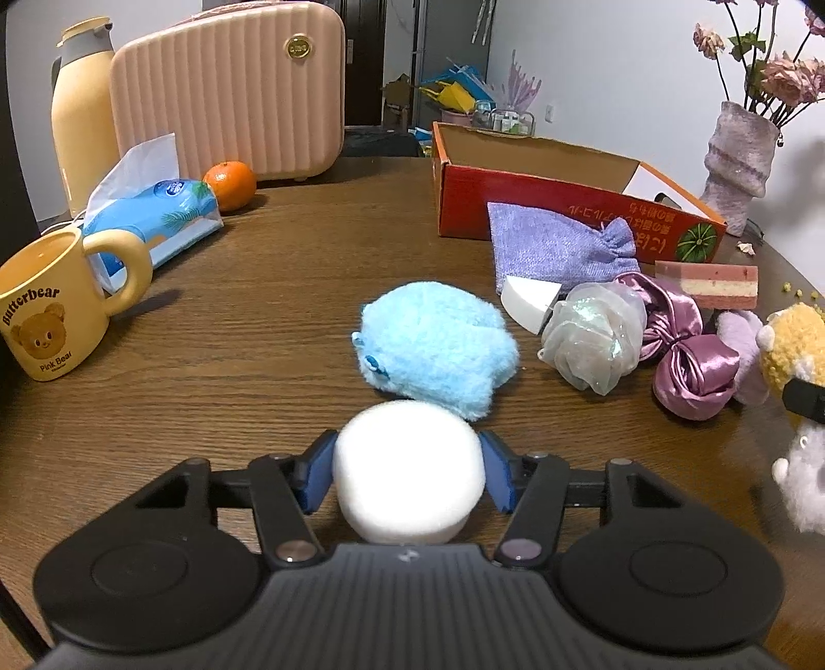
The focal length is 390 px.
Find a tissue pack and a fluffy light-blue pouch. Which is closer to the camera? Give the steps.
Tissue pack: pixel (170, 215), depth ≈ 27.8 cm
Fluffy light-blue pouch: pixel (431, 342), depth ≈ 18.5 cm
Compare the depths: 18.5 < 27.8
Closer to the camera: fluffy light-blue pouch
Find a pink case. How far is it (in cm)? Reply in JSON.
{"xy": [225, 80], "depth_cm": 32.7}
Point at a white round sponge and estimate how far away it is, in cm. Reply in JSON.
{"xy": [408, 466], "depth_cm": 13.2}
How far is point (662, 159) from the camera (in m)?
0.893
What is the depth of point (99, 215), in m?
0.240
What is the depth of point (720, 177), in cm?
46.8
